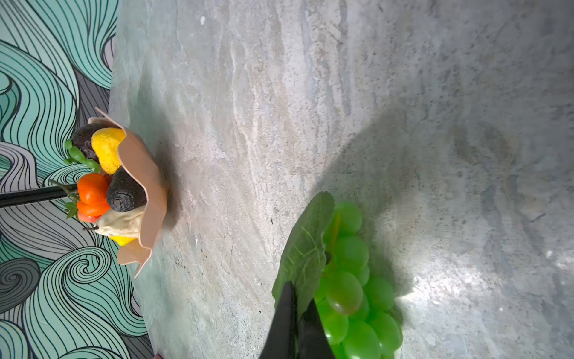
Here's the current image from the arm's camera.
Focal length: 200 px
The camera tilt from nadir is 42°.
